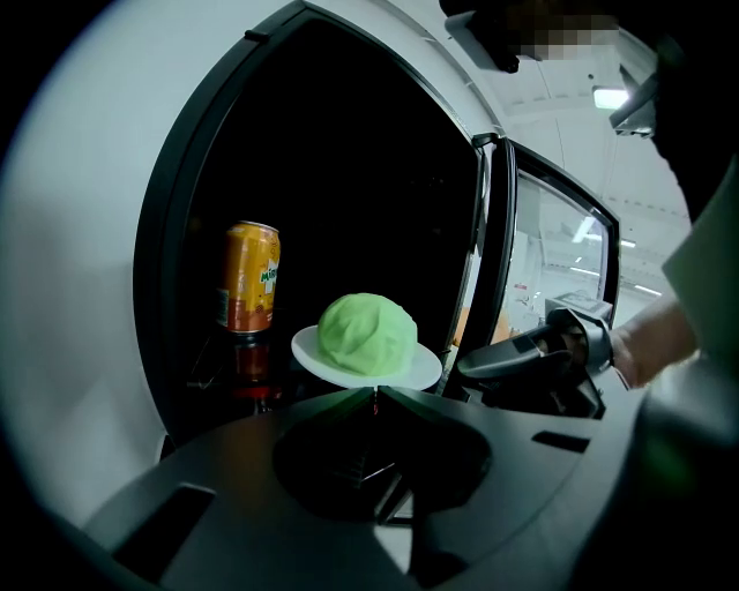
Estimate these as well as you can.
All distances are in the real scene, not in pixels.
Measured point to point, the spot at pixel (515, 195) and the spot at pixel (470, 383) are 259 mm apart.
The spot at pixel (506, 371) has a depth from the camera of 120 mm.
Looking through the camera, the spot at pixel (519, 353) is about 121 mm away.
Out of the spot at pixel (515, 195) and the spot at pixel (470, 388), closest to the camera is the spot at pixel (470, 388).
